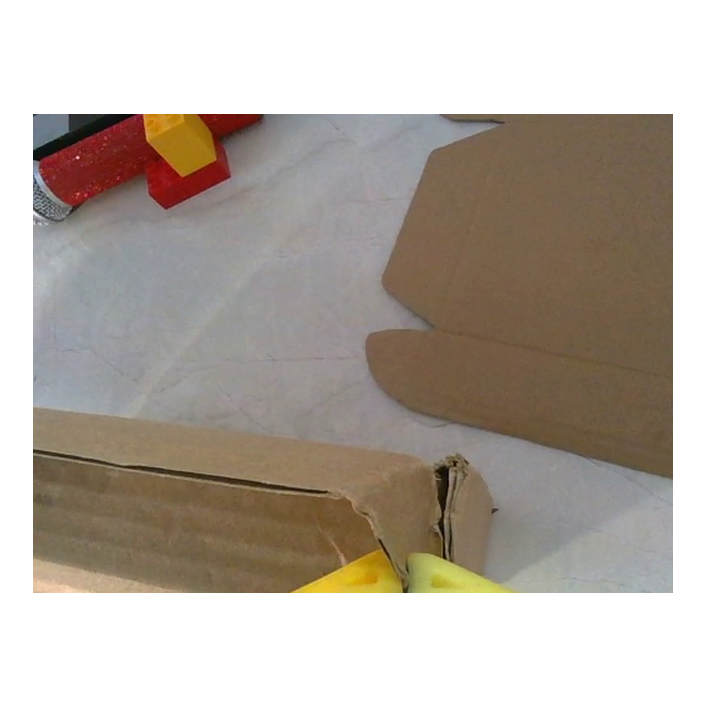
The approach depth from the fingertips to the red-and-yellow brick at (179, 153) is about 33.6 cm.
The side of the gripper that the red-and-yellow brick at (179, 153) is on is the left.
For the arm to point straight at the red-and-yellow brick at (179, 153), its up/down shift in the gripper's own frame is 7.6 cm up.
